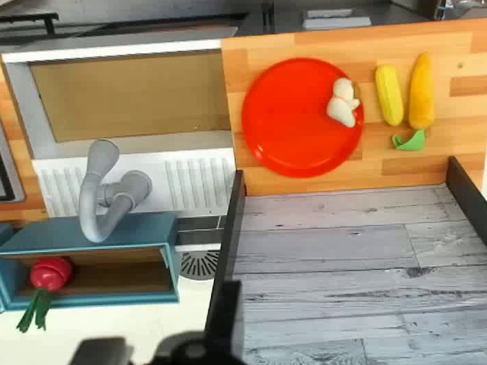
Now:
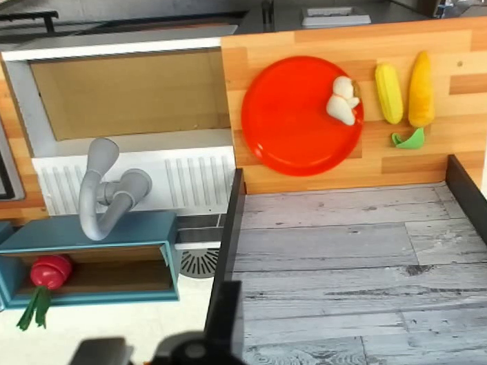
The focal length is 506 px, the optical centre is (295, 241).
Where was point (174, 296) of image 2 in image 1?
[175, 298]
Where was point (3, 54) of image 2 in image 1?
[4, 56]
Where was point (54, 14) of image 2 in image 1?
[55, 16]
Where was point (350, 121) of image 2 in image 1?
[350, 122]
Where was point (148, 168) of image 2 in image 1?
[148, 169]
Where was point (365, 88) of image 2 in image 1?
[365, 90]
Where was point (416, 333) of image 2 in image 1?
[417, 335]
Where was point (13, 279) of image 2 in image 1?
[13, 281]
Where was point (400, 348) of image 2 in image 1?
[401, 350]
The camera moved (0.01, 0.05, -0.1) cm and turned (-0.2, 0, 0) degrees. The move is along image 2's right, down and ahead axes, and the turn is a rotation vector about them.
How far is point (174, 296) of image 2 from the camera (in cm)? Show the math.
In image 1: (175, 298)
Lens distortion: small
Without the rotation = (175, 298) rotated by (0.2, 0, 0) degrees = (175, 296)
Parallax in x = 175 - 174 = 1 px, too small to triangulate
Depth: about 71.6 cm
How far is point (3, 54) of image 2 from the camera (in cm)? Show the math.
In image 1: (4, 56)
Lens distortion: small
Without the rotation = (4, 56) rotated by (0.2, 0, 0) degrees = (4, 54)
Parallax in x = 4 - 3 = 1 px, too small to triangulate
Depth: about 72.8 cm
